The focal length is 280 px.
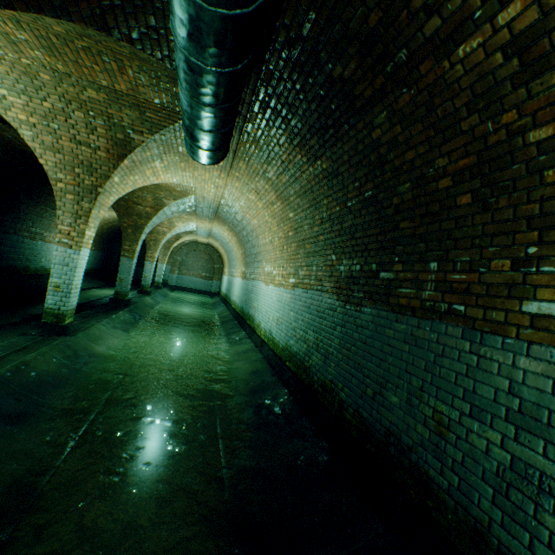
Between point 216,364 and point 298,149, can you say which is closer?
point 298,149

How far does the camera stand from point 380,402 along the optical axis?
3037 millimetres

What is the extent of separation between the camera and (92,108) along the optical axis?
4684 millimetres

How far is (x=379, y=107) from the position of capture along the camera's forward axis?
9.08 ft

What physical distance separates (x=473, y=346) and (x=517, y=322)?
37 centimetres

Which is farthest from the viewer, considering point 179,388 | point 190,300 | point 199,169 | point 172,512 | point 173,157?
point 190,300

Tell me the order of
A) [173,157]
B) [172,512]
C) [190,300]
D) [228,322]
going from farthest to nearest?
1. [190,300]
2. [228,322]
3. [173,157]
4. [172,512]

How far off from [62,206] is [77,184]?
22.4 inches

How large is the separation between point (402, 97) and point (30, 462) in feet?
16.5

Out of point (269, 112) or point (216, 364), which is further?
point (216, 364)

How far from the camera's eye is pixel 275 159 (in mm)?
5121

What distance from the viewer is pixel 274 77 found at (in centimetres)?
338

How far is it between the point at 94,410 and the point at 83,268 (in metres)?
3.52

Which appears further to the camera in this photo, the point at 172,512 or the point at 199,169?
the point at 199,169

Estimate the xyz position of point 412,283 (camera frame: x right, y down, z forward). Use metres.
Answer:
(1.39, 0.06, 2.86)

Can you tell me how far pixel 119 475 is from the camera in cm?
301

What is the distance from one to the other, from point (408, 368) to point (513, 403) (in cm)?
94

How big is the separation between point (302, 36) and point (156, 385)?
19.0ft

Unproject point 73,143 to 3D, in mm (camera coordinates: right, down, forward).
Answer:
(-3815, -2503, 5184)

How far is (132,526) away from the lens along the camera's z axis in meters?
2.46

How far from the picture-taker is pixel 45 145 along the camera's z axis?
5.16 meters

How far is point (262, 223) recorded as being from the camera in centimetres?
842

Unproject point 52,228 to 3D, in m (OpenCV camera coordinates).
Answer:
(-11.34, -2.47, 13.98)
